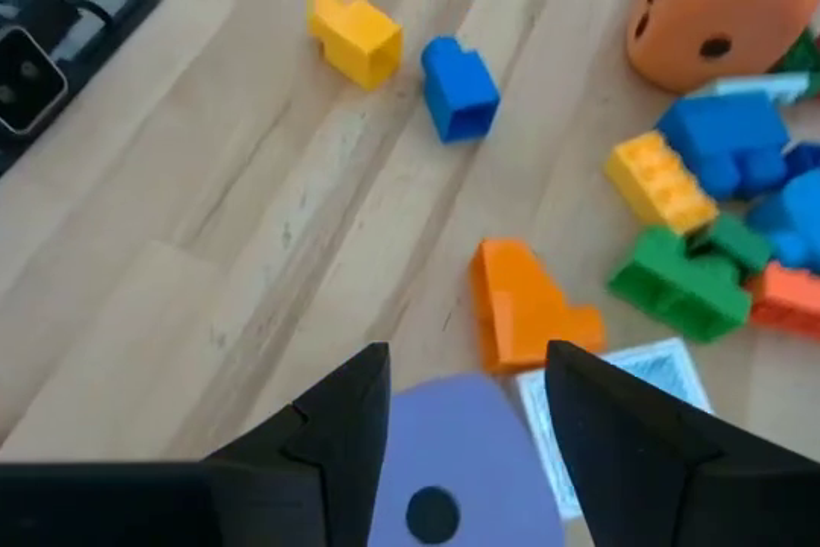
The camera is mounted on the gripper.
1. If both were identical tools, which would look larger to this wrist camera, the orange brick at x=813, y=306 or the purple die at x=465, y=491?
the purple die
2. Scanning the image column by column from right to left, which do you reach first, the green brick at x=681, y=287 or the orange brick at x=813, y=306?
the orange brick
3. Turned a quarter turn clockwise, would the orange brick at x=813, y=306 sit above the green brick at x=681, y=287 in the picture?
no
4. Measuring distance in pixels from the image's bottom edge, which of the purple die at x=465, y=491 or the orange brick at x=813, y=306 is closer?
the purple die
